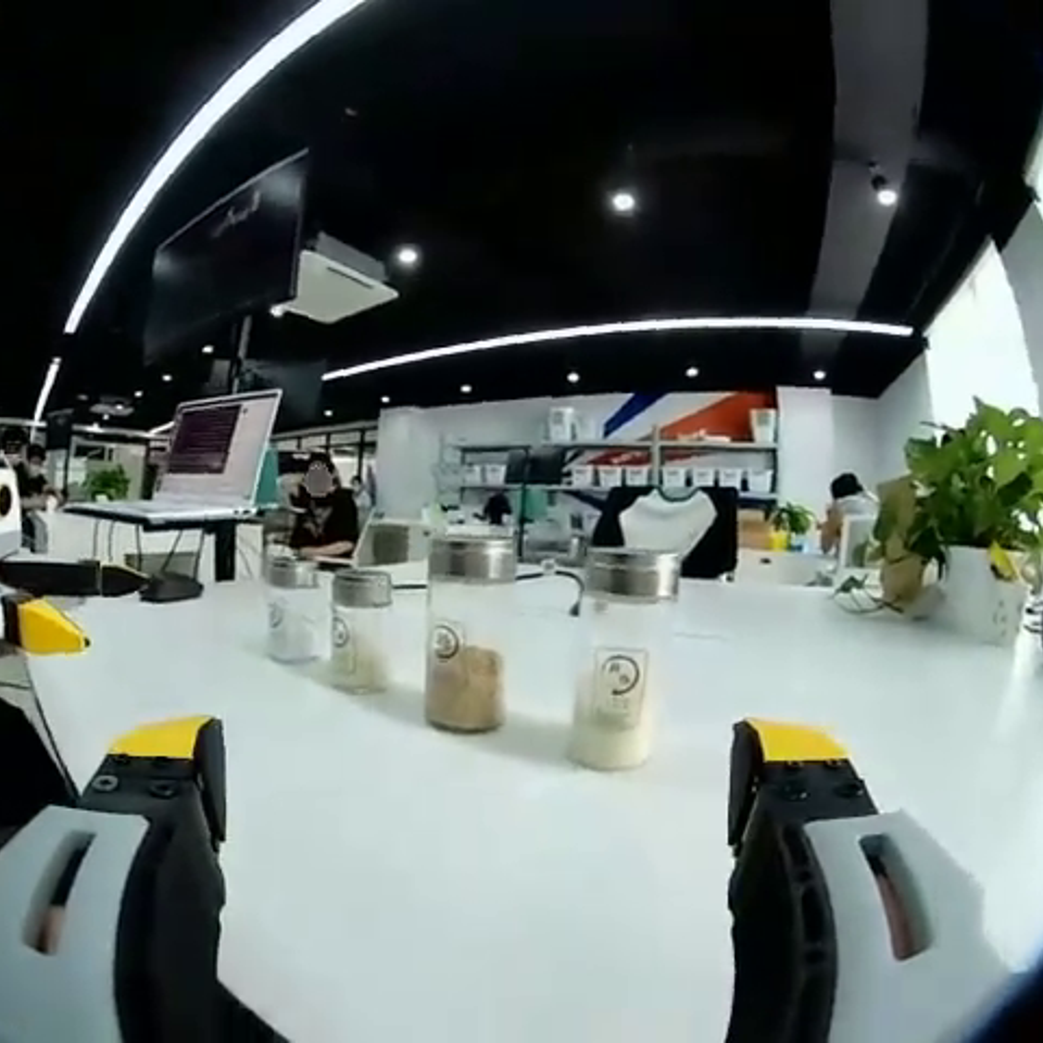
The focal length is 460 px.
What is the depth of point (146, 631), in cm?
37.1
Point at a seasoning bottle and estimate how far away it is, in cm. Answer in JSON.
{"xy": [359, 668], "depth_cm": 31.0}
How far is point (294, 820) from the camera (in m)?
0.16
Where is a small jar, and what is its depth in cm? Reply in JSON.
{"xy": [470, 566], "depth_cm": 25.9}
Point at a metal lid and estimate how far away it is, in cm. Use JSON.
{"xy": [616, 570], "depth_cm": 21.8}
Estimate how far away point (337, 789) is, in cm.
18.8
